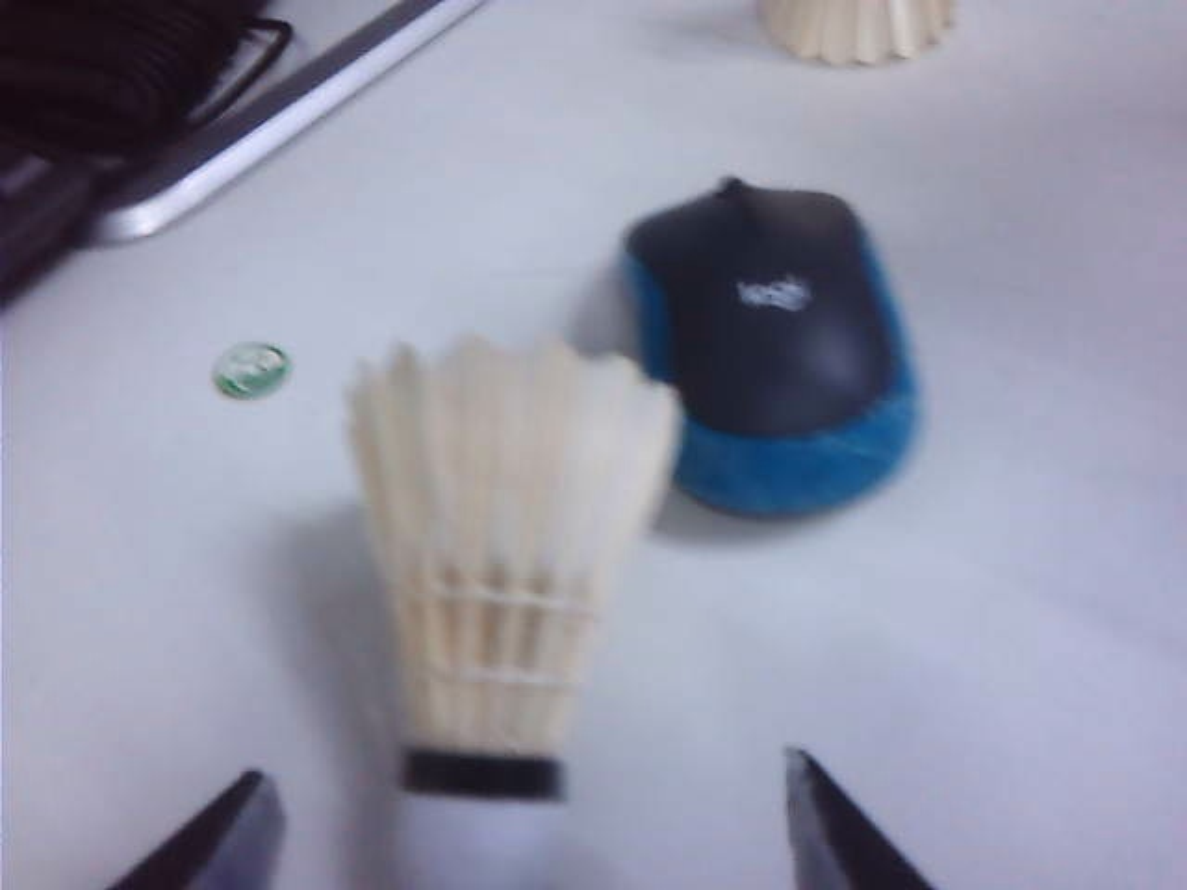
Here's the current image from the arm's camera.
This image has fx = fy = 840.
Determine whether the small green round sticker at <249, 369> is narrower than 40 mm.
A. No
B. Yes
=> B. Yes
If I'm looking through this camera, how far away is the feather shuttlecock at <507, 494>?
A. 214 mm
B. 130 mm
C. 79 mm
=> B. 130 mm
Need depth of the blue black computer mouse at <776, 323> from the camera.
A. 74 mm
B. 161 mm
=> B. 161 mm
